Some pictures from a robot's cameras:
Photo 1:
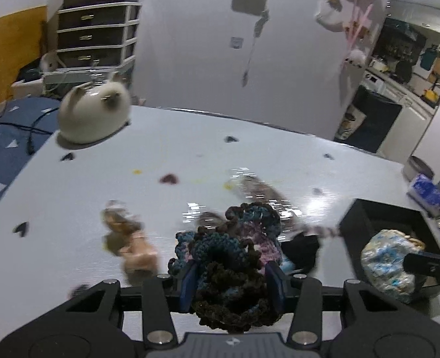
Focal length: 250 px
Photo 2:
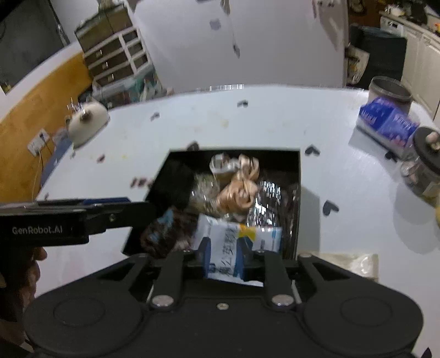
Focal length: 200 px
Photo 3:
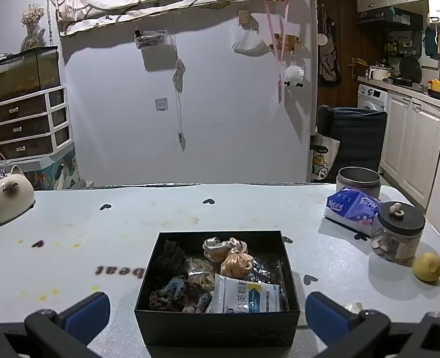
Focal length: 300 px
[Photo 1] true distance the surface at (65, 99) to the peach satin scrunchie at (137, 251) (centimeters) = 37.3
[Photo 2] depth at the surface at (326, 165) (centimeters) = 30.7
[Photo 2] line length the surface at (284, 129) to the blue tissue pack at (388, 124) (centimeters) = 20.9
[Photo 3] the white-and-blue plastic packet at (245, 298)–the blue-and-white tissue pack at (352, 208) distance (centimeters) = 34.0
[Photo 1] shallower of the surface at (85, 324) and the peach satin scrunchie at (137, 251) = surface at (85, 324)
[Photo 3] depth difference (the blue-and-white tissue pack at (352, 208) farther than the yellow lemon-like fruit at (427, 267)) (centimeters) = 16.3
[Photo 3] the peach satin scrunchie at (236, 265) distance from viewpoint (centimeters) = 39.8
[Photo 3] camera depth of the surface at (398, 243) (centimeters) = 46.5
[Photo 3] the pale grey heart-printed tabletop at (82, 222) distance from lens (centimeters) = 65.4
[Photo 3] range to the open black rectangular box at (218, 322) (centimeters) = 32.3
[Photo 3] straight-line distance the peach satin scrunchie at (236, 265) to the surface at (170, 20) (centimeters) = 113.9
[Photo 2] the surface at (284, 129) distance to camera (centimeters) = 38.1
